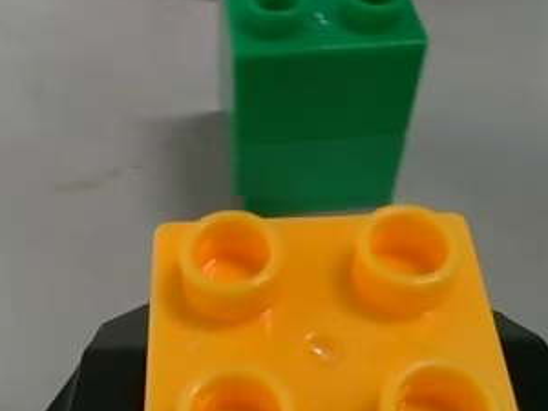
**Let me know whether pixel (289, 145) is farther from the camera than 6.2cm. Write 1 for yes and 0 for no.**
1

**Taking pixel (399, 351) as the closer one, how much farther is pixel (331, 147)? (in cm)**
5.5cm.

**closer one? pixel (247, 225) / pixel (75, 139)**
Pixel (247, 225).

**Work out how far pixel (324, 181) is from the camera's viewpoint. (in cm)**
12.8cm.

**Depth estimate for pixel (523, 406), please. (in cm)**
7.0cm.

